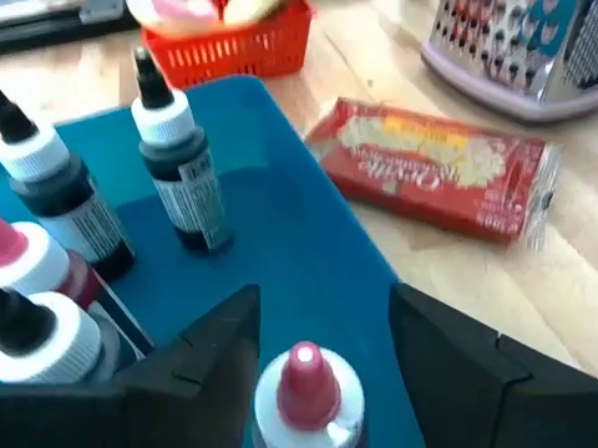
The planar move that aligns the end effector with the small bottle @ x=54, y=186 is 12.2cm left and 0.9cm up.
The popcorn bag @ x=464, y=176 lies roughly 18.9cm from the fingertips.
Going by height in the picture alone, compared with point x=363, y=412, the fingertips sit higher.
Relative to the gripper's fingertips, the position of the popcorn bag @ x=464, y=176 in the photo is higher.
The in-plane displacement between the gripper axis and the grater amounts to 15.7cm right and 7.3cm up.
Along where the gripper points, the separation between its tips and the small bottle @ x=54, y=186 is 8.7cm.
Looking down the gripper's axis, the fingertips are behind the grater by 20.6cm.
